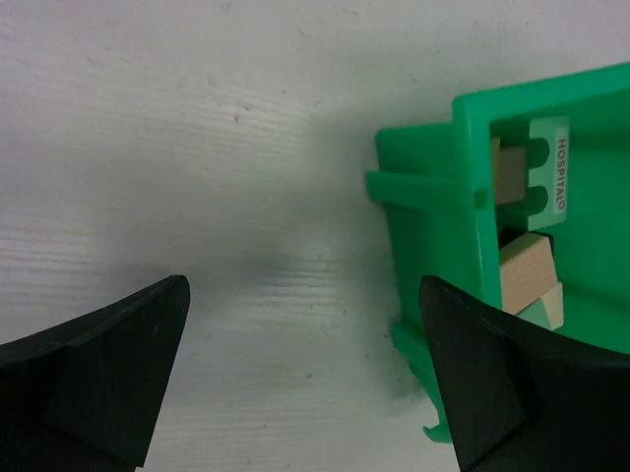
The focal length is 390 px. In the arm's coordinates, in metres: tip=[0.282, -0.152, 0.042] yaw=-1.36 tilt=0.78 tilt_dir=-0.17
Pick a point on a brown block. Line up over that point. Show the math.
Brown block: pixel (528, 269)
Going straight down, the gripper lands at: (269, 275)
Error right in the picture ≈ 0.138 m
Error up in the picture ≈ 0.000 m
Picture right, in the arm's axes = (cos(yaw), sin(yaw)) = (cos(-1.36), sin(-1.36)) = (0.209, -0.978)
Picture up, in the arm's axes = (-sin(yaw), cos(yaw)) = (0.978, 0.209)
Move = error right * picture right + error up * picture up = 0.138 * (0.209, -0.978) + 0.000 * (0.978, 0.209) = (0.029, -0.135) m
Target = tip + move = (0.282, -0.152) + (0.029, -0.135) = (0.311, -0.287) m
Length of the move = sqrt(0.029^2 + (-0.135)^2) = 0.138 m
Lined up to begin with (within 0.02 m)? 0.138 >= 0.02, so no
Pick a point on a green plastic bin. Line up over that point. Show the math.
Green plastic bin: pixel (431, 184)
Going straight down, the gripper lands at: (269, 275)
Error right in the picture ≈ 0.051 m
Error up in the picture ≈ 0.046 m
Picture right, in the arm's axes = (cos(yaw), sin(yaw)) = (cos(-1.36), sin(-1.36)) = (0.209, -0.978)
Picture up, in the arm's axes = (-sin(yaw), cos(yaw)) = (0.978, 0.209)
Move = error right * picture right + error up * picture up = 0.051 * (0.209, -0.978) + 0.046 * (0.978, 0.209) = (0.056, -0.040) m
Target = tip + move = (0.282, -0.152) + (0.056, -0.040) = (0.338, -0.192) m
Length of the move = sqrt(0.056^2 + (-0.040)^2) = 0.069 m
Lined up to begin with (within 0.02 m)? 0.069 >= 0.02, so no
